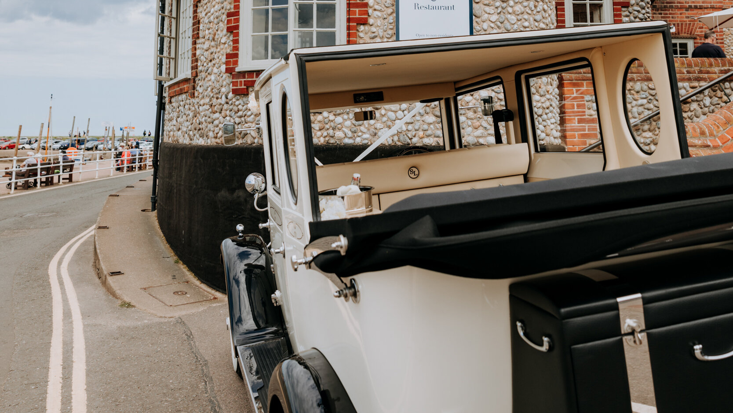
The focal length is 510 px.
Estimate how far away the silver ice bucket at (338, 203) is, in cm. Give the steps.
Endpoints: (319, 205), (371, 200)
Actual size: about 21.1 cm
Size in pixels = sqrt((371 - 319)^2 + (205 - 200)^2) = 52 px
Depth = focal length * actual size / size in pixels = 510 * 21.1 / 52 = 206.9 cm
